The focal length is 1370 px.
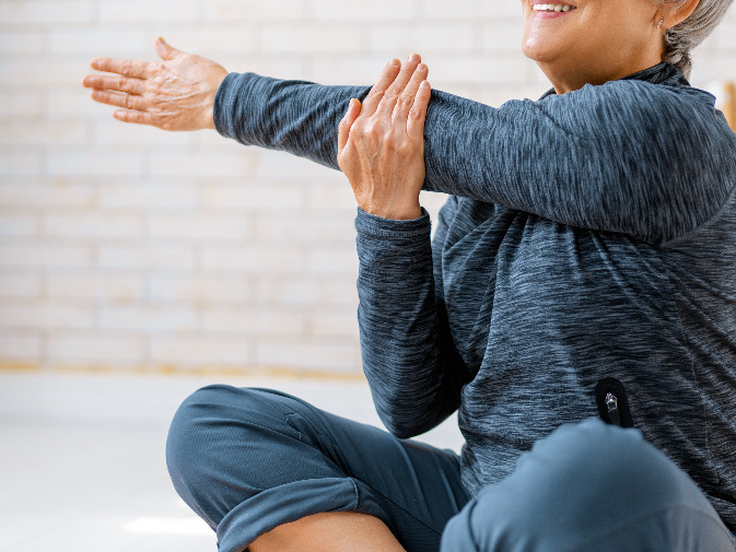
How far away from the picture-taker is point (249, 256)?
393 centimetres

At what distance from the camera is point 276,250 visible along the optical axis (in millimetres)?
3917

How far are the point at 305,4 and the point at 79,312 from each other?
111cm

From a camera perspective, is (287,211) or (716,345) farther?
(287,211)

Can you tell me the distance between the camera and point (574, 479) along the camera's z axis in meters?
1.17

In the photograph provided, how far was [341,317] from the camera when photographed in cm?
387

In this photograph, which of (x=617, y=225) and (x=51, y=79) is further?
(x=51, y=79)

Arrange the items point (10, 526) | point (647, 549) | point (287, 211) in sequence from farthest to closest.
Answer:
point (287, 211) → point (10, 526) → point (647, 549)

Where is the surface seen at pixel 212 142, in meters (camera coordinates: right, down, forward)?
(-0.44, -0.38, 3.94)

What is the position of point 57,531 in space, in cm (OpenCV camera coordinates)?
(-56, 46, 251)

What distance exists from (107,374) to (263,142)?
265 centimetres

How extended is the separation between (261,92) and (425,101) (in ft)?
0.61

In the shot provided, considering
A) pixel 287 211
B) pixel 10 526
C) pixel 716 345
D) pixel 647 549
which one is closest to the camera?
pixel 647 549

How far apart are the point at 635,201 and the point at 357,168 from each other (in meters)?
0.29

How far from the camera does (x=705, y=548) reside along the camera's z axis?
1.25 meters

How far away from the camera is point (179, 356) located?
13.1ft

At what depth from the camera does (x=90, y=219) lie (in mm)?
4033

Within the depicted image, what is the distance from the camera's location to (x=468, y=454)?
1.57 m

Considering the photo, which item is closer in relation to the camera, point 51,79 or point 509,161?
point 509,161

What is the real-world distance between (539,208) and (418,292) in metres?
0.18

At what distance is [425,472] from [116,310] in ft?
8.23

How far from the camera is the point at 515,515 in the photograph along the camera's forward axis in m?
1.17

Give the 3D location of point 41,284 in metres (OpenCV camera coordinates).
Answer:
(-0.95, 0.03, 4.07)
